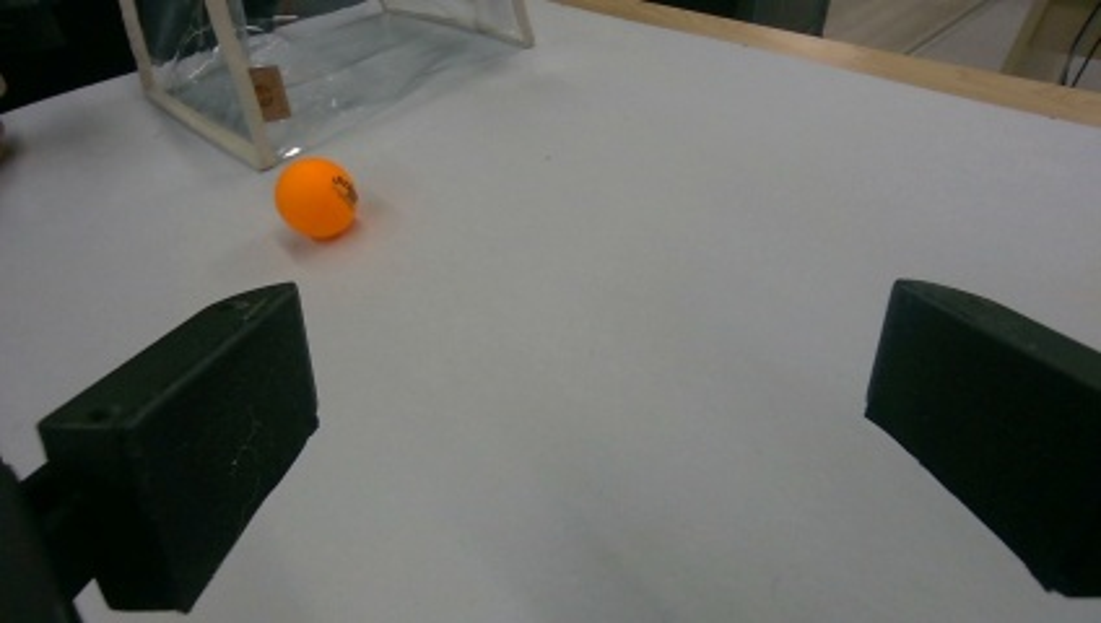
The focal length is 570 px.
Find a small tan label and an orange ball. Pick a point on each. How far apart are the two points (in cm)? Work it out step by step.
Small tan label: at (266, 73), depth ≈ 33.7 cm
Orange ball: at (315, 188), depth ≈ 27.5 cm
Offset across the image ≈ 10.0 cm
Depth offset = 33.7 - 27.5 = 6.2 cm
Distance = √(offset across the image² + depth offset²) = √(10.0² + 6.2²) = 11.8 cm
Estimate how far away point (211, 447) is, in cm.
6.4
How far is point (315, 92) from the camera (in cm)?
43.7
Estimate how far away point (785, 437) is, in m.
0.19
